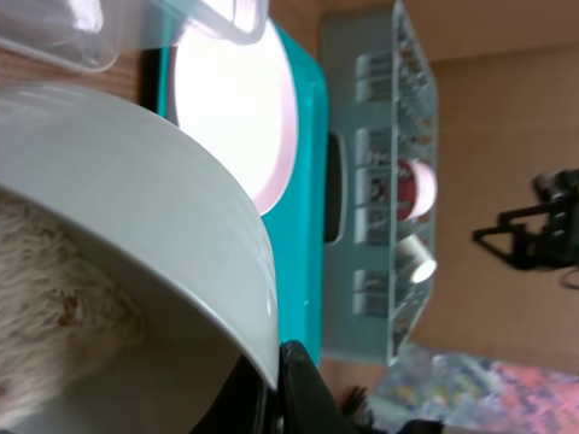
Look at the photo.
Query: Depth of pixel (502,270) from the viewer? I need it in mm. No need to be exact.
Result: 1023
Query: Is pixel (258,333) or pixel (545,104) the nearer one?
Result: pixel (258,333)
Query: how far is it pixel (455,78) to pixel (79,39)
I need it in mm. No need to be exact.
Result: 1032
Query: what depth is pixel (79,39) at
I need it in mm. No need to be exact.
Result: 198
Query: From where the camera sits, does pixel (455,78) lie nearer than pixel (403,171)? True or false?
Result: false
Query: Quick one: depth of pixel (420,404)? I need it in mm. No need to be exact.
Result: 1155
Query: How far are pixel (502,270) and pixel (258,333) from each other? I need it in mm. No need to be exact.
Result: 1103
